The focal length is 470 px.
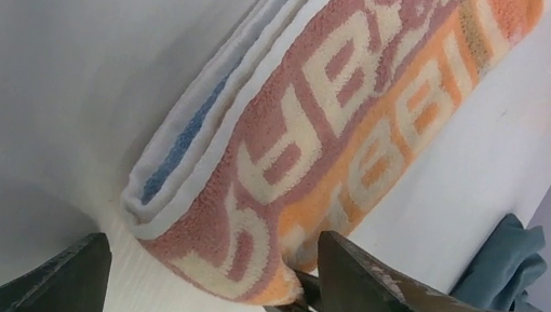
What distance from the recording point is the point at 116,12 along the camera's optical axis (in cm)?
12.0

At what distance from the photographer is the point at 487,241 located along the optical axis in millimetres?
546

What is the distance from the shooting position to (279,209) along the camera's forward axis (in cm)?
18.4

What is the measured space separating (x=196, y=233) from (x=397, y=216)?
7.85 inches

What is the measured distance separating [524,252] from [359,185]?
398 mm

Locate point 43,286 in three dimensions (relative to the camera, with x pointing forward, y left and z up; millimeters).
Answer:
(91, 48, -27)

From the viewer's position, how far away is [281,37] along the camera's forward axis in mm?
155

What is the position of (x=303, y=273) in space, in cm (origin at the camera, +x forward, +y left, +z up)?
(21.1, -1.2, -5.3)

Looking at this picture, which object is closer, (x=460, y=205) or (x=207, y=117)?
(x=207, y=117)

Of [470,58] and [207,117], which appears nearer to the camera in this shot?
[207,117]

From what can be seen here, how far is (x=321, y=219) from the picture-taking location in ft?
0.696

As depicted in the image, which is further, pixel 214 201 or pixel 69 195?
pixel 214 201

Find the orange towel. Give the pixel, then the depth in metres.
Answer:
(357, 107), 0.198 metres

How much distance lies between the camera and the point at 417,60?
221 mm

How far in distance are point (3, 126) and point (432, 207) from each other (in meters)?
0.321

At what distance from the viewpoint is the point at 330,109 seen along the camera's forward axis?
185 mm

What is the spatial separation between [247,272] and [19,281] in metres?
0.096

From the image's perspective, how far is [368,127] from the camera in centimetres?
21.2
